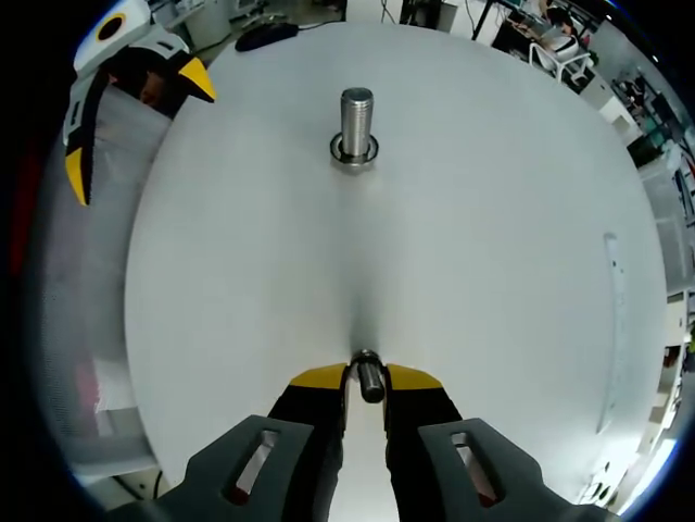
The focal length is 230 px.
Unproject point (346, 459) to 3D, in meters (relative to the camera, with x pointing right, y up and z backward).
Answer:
(-0.007, -0.139, -0.123)

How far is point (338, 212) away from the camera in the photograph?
159 mm

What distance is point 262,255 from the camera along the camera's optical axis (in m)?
0.152

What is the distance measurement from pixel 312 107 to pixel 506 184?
0.197 metres

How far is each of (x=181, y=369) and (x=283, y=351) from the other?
0.317ft

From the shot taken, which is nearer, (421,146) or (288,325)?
(288,325)

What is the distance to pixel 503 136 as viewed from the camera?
0.185 m

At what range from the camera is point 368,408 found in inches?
5.20

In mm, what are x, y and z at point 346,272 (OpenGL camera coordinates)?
(-6, -4, -151)

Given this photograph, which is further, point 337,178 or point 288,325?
point 337,178

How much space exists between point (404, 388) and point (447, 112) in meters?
0.243

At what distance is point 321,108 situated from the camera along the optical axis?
0.595ft

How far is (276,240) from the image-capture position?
15.4 centimetres

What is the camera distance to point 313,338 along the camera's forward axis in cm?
14.1

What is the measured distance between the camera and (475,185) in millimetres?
168

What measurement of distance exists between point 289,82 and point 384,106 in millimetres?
116
